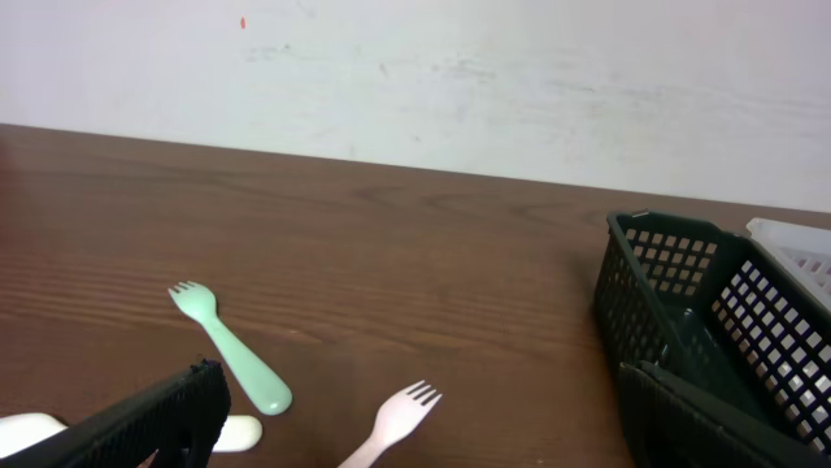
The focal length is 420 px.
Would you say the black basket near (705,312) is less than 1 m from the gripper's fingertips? yes
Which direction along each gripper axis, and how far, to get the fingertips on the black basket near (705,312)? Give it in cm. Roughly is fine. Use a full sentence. In the end effector's own frame, reaching the black basket near (705,312) takes a move of 27 cm to the right, 16 cm down and 25 cm forward.
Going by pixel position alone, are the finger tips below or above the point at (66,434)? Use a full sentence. The finger tips appear above the point at (66,434) in the picture.
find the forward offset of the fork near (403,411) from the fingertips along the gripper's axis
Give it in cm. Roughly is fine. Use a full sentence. The fingertips would come level with the fork near (403,411) after a forward move of 12 cm.
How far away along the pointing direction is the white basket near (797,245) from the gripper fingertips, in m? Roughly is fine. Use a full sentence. In the pointing direction, the distance still to close between the jaws and the white basket near (797,245) is 0.27 m.
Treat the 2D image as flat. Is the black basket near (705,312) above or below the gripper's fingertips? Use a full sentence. The black basket near (705,312) appears above the gripper's fingertips in the 2D image.
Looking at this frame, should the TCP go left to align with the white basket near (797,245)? no
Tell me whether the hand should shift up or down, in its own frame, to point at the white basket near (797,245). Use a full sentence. In the end effector's frame, pointing straight at the white basket near (797,245) requires the gripper to move down.
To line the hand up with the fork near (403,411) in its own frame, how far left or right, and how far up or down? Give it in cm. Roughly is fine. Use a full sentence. Aligning the claw with the fork near (403,411) in the gripper's frame takes 1 cm to the left and 15 cm down.
